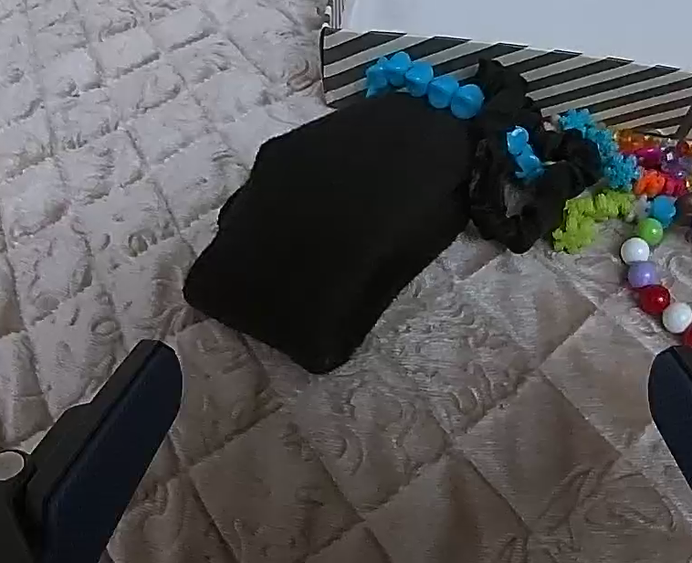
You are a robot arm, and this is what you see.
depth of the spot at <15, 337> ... 6.1 inches
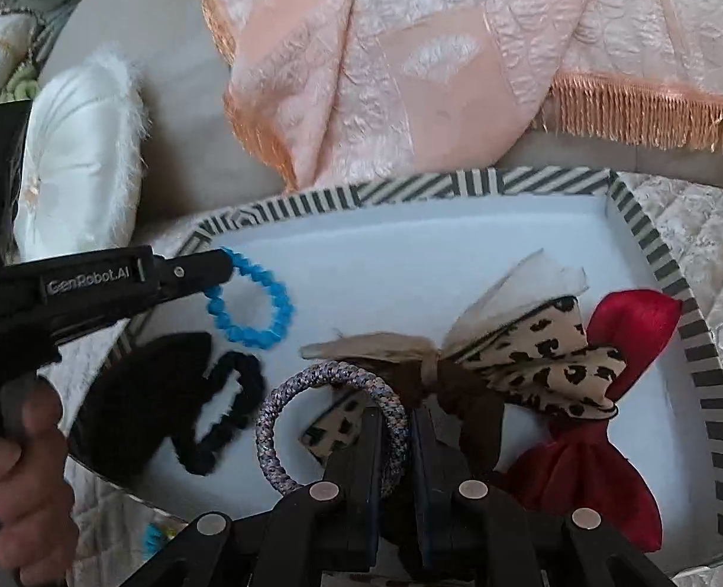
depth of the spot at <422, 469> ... 3.3 inches
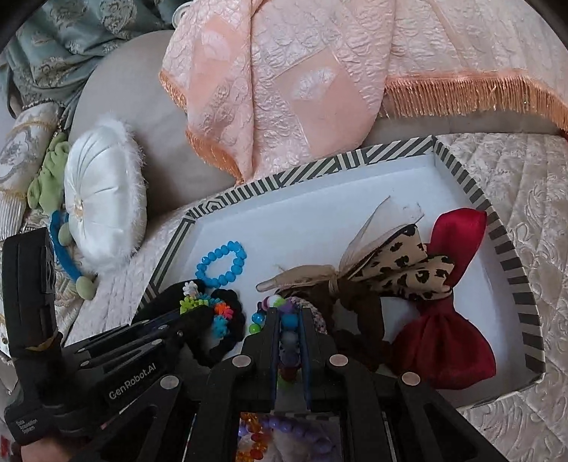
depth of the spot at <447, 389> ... 3.0 inches
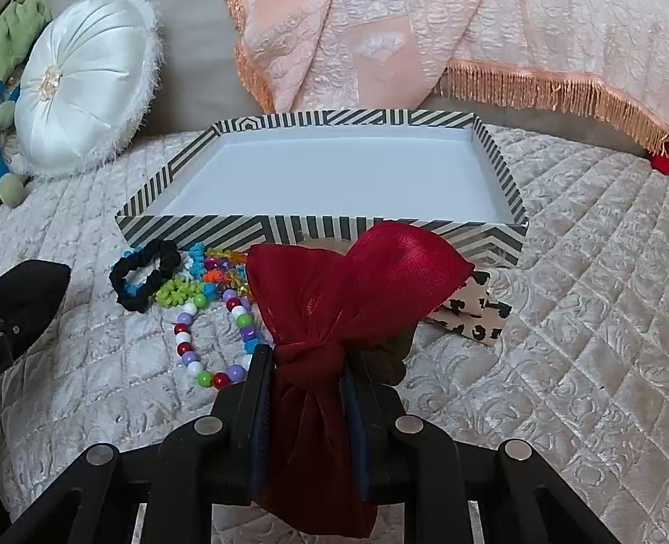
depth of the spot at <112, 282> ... 9.1 inches
